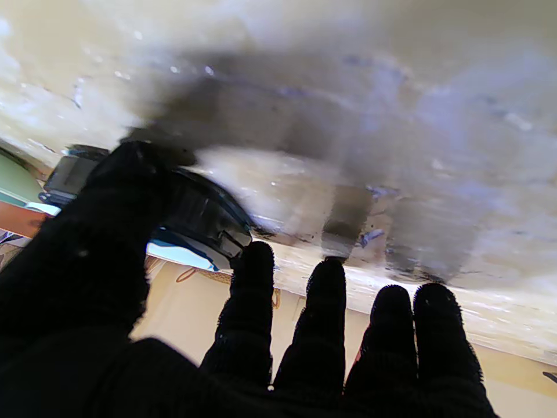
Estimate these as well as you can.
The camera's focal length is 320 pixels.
Depth to point column 470, row 22, please. Use m. No need to be exact. Answer in a sentence.
Seen from the camera, point column 470, row 22 lies at a depth of 0.03 meters.
Depth to the marbled table at column 452, row 146, please. Use m. No need to be exact. Answer in a sentence.
Seen from the camera, the marbled table at column 452, row 146 lies at a depth of 0.05 meters.
Depth to the pill box at column 194, row 217, please. Use m. No need to be exact. Answer in a sentence.
Seen from the camera, the pill box at column 194, row 217 lies at a depth of 0.10 meters.
Depth to point column 231, row 230, please. Use m. No need to be exact. Answer in a sentence.
Seen from the camera, point column 231, row 230 lies at a depth of 0.12 meters.
Depth to point column 311, row 248, please. Use m. No need to be exact. Answer in a sentence.
Seen from the camera, point column 311, row 248 lies at a depth of 0.16 meters.
